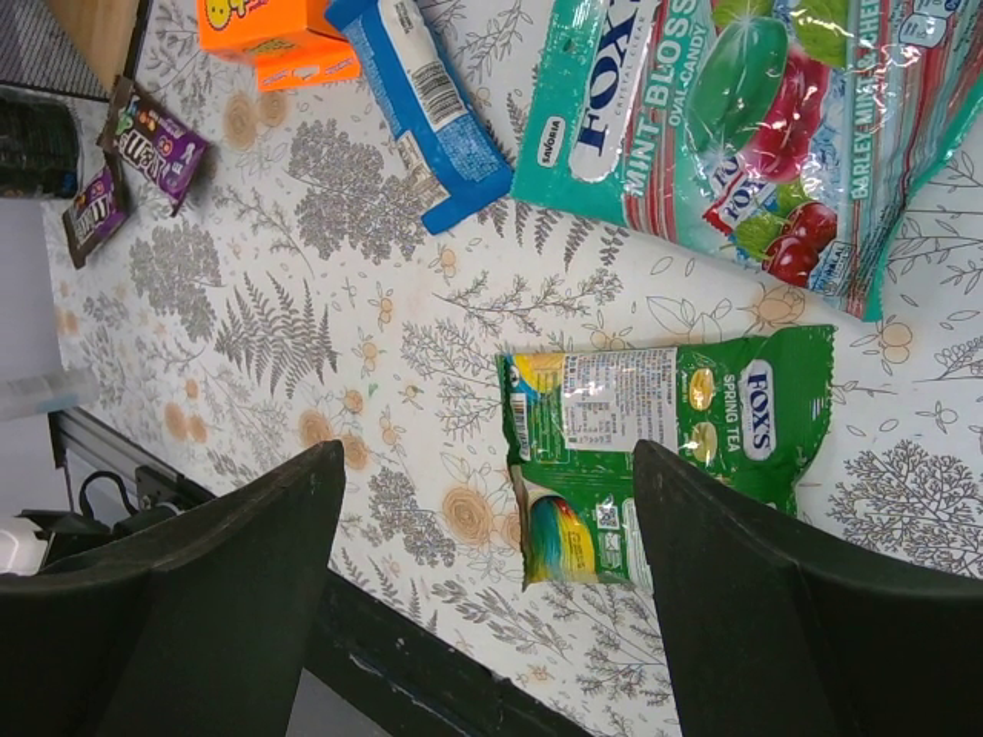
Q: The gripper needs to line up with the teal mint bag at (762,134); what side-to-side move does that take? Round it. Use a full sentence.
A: The lateral move that lines the hand up with the teal mint bag at (762,134) is 10 cm right.
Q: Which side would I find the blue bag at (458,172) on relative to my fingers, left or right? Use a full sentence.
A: In the photo, the blue bag at (458,172) is found to the left of the gripper.
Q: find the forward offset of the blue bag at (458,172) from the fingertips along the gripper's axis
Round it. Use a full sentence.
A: Moving straight along its axis, the tool tip reaches the level of the blue bag at (458,172) after 21 cm.
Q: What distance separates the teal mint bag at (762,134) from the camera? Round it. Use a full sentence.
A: The picture puts the teal mint bag at (762,134) at a depth of 23 cm.
